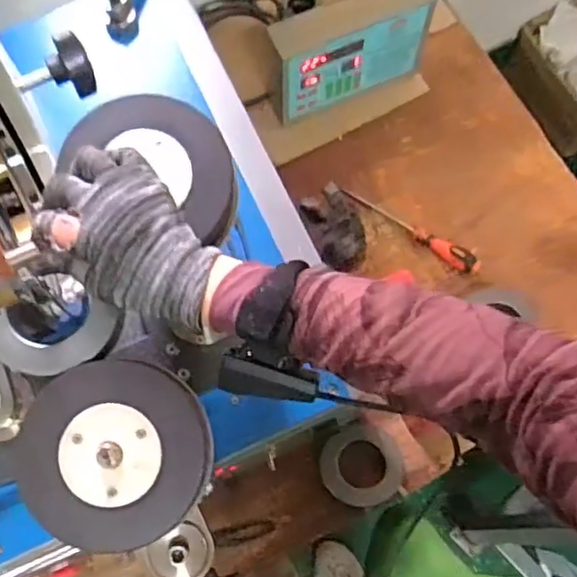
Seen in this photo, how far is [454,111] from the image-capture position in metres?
1.037

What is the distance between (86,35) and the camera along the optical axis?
0.733 m

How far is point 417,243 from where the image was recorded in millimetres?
924

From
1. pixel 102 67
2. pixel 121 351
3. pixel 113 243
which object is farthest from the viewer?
pixel 102 67

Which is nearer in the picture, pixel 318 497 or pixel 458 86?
pixel 318 497

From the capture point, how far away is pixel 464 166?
3.069 ft

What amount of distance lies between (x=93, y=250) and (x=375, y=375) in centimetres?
19.5

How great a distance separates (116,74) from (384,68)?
1.370ft

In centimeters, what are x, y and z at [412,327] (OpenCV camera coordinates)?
(7.0, 2.3, 36.5)

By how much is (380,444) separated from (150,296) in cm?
47.7

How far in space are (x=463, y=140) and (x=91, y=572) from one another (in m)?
0.797

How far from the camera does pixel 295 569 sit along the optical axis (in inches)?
52.53

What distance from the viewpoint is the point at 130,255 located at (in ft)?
1.317

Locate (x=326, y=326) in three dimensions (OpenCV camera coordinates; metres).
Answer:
(0.022, 0.024, 0.385)

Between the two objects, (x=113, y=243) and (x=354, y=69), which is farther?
(x=354, y=69)

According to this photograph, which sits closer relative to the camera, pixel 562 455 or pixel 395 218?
pixel 562 455

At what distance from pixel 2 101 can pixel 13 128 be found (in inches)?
0.99

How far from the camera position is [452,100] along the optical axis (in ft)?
3.389

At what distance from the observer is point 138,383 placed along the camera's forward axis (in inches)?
16.95

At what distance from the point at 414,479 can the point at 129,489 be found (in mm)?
502

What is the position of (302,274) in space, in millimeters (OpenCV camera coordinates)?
(8, -8, 408)

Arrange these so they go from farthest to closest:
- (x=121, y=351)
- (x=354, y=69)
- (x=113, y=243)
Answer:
(x=354, y=69) → (x=121, y=351) → (x=113, y=243)

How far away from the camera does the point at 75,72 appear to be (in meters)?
0.602
